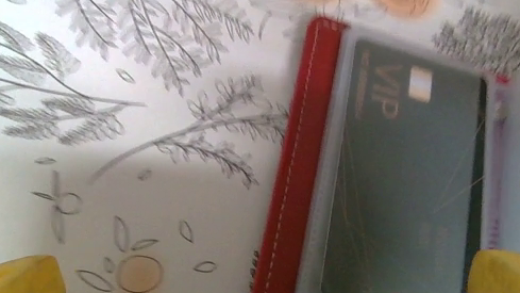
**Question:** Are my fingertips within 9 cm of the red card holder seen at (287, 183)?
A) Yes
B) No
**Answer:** A

